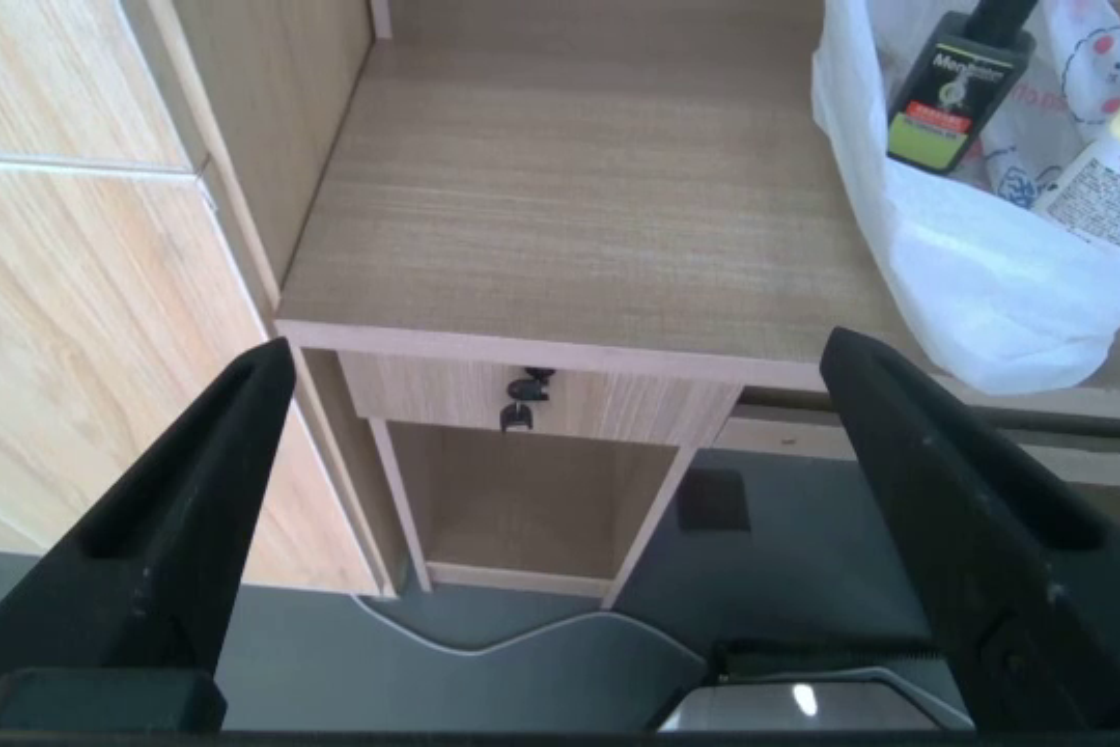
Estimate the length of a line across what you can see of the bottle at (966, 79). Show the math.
Real size ≈ 6.1 cm
Opposite edges: (922, 54), (1001, 100)
Size in the image = √((1001 − 922)² + (100 − 54)²) = 91 px
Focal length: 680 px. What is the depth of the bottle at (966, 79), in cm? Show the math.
Depth = focal length × real size / size in the image = 680 × 6.1 / 91 = 45.6 cm
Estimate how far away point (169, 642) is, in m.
0.082
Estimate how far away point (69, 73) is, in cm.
29.8
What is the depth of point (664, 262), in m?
0.460
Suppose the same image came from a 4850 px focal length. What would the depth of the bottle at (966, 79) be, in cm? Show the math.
Depth = focal length × real size / size in the image = 4850 × 6.1 / 91 = 325.1 cm
